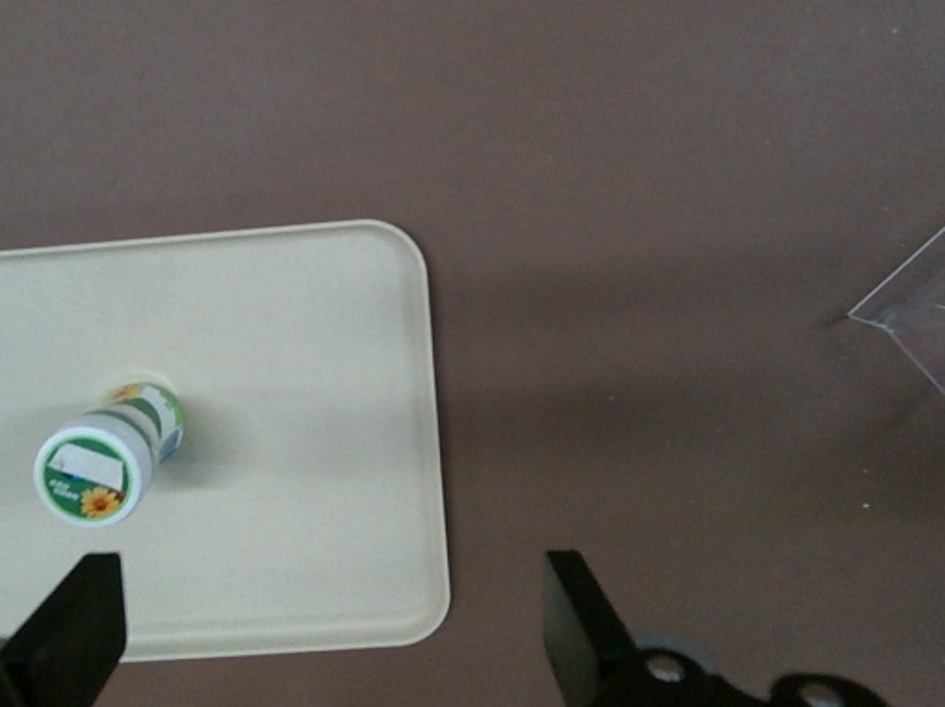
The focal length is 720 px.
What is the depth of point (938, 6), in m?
0.386
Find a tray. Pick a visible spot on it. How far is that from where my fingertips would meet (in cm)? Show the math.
Where the fingertips would meet: pixel (336, 556), depth ≈ 15.5 cm
Tray: pixel (301, 331), depth ≈ 42.3 cm
Forward = object depth - fingertip depth = 42.3 - 15.5 = 26.8 cm
Right of the fingertips ≈ -3.7 cm
Down from the fingertips ≈ -4.1 cm
Total distance = √(forward² + right² + down²) = √(26.8² + (-3.7)² + (-4.1)²) = 27.4 cm
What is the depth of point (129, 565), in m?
0.454
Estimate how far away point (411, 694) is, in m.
0.469
